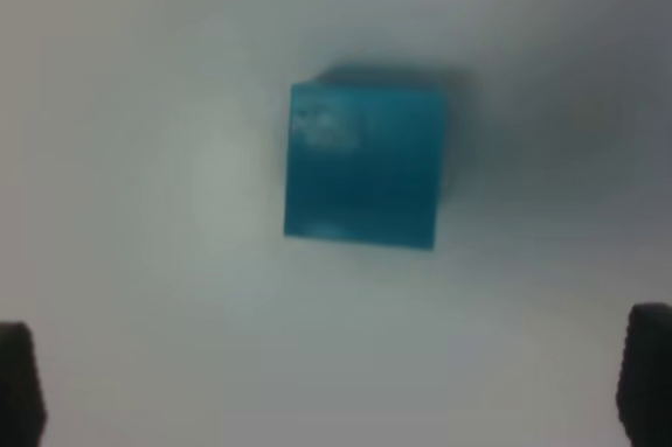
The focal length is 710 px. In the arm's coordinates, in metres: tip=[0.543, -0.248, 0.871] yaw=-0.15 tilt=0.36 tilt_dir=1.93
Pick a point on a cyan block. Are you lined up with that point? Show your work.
Cyan block: pixel (366, 142)
Spot straight below the gripper: (360, 227)
Offset right in the image ≈ 0.003 m
Offset up in the image ≈ 0.031 m
Image right, in the arm's axes = (cos(yaw), sin(yaw)) = (cos(-0.15), sin(-0.15)) = (0.989, -0.149)
Image up, in the arm's axes = (-sin(yaw), cos(yaw)) = (0.149, 0.989)
Move = offset right * image right + offset up * image up = 0.003 * (0.989, -0.149) + 0.031 * (0.149, 0.989) = (0.008, 0.030) m
New position = tip + move = (0.543, -0.248) + (0.008, 0.030) = (0.551, -0.218) m
Length of the move = sqrt(0.008^2 + 0.030^2) = 0.031 m
Lined up (within 0.02 m)? 0.031 >= 0.02, so no
